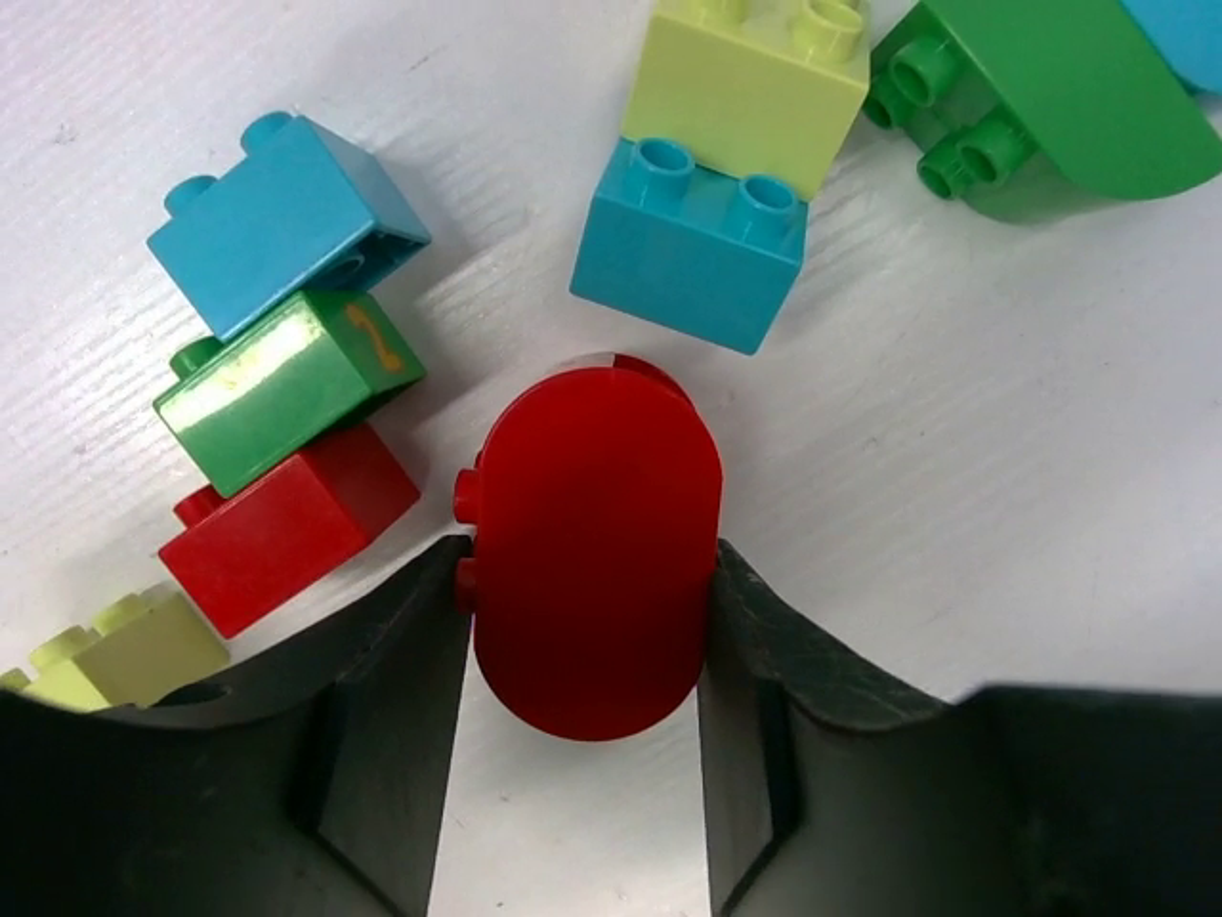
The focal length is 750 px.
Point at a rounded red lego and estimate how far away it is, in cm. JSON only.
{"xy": [594, 490], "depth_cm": 11.8}
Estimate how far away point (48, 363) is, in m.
0.146
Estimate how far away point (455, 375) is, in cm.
14.4
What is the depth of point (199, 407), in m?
0.116
